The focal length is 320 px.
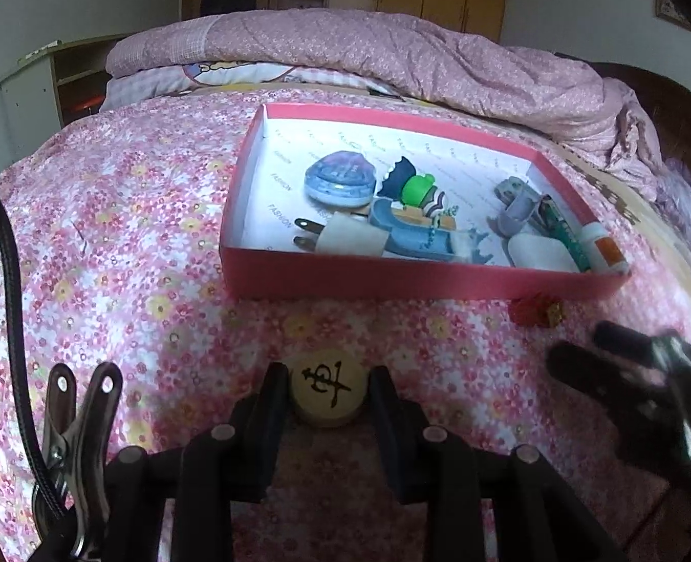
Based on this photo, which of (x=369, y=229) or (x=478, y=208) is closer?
(x=369, y=229)

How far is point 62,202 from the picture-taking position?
0.169 metres

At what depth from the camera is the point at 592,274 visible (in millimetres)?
152

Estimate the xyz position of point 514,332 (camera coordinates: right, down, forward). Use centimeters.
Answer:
(9.4, 2.8, 15.4)

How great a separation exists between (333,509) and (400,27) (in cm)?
91.3

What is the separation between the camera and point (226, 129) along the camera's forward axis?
275mm

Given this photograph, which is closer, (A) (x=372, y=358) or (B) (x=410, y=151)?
(A) (x=372, y=358)

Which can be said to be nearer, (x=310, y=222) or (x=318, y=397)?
(x=318, y=397)

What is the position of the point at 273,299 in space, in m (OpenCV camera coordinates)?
(-0.034, 0.009, 0.143)

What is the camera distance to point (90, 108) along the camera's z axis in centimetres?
90.3

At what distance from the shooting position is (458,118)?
1.545 ft

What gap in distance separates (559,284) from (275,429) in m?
0.169

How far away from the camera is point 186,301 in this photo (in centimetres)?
13.6

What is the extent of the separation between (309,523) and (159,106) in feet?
1.708

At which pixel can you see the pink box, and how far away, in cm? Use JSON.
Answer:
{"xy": [422, 284], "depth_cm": 14.3}

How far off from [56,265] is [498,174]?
36.2cm

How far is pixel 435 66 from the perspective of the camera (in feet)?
1.940

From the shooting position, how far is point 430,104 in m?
0.636
